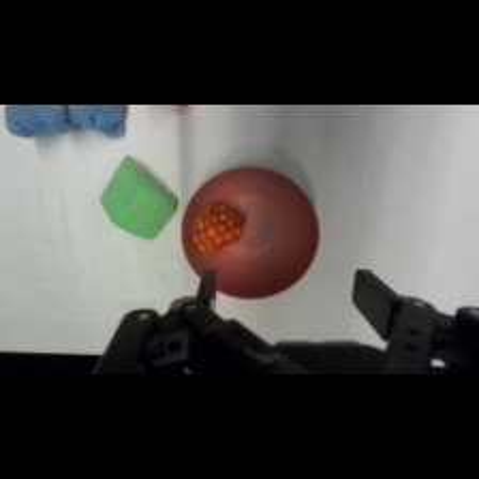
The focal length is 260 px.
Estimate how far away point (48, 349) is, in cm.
47.8
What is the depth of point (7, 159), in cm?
38.9
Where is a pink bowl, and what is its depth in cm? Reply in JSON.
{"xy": [281, 249], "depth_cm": 37.5}
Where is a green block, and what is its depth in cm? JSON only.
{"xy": [137, 197], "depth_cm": 33.9}
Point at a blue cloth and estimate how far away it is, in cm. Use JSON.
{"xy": [67, 118], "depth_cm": 31.7}
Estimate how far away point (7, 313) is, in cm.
46.4
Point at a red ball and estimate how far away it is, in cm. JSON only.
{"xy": [217, 227], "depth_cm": 32.9}
